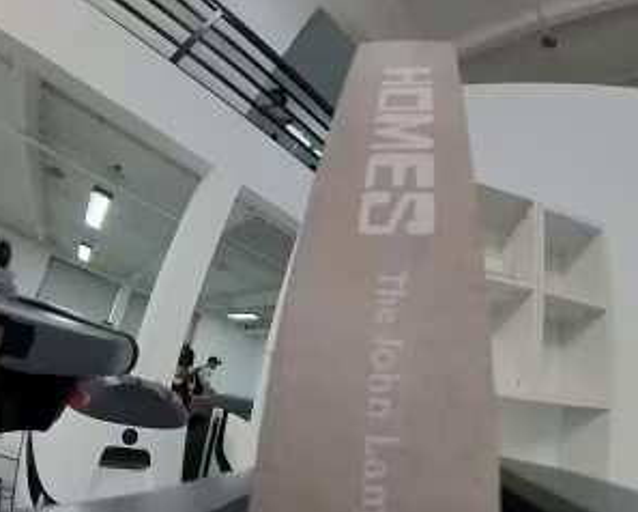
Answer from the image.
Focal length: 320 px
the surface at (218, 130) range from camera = 2.131 m
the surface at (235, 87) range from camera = 2.602 m
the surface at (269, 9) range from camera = 2.906 m
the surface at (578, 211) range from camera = 1.043 m
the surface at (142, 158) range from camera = 2.403 m
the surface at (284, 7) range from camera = 3.019 m
